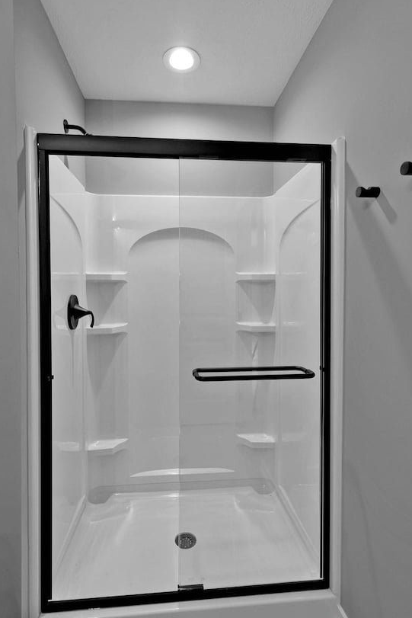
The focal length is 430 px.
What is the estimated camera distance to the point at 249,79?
2376 mm

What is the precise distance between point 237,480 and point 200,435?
232mm

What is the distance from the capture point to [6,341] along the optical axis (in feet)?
4.94

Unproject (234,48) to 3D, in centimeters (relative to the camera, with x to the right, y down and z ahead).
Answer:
(14, -125, 206)

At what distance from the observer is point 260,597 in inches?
66.6

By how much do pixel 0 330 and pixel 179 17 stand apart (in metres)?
1.49

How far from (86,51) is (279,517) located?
7.59 feet

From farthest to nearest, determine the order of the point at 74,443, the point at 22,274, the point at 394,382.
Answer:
the point at 74,443, the point at 22,274, the point at 394,382

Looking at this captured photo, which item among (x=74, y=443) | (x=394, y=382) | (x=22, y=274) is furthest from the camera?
(x=74, y=443)

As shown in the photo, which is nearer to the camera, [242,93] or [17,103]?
[17,103]

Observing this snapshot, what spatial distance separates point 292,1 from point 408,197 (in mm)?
1065

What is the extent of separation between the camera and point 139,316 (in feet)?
7.98

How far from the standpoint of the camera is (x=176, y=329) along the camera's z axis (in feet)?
7.96

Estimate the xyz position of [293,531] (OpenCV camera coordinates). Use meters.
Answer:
(0.37, 0.93, 1.81)

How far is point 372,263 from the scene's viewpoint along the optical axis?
145 cm

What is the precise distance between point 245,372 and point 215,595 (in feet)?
2.87

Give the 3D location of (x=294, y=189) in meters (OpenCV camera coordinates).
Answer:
(0.35, -0.47, 1.70)

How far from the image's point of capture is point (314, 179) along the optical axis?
5.66ft

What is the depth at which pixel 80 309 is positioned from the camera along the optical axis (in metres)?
2.06

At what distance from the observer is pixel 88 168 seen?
2.00m

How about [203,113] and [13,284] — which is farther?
[203,113]

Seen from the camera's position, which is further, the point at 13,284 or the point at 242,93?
the point at 242,93

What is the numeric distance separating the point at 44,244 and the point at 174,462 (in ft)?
3.81
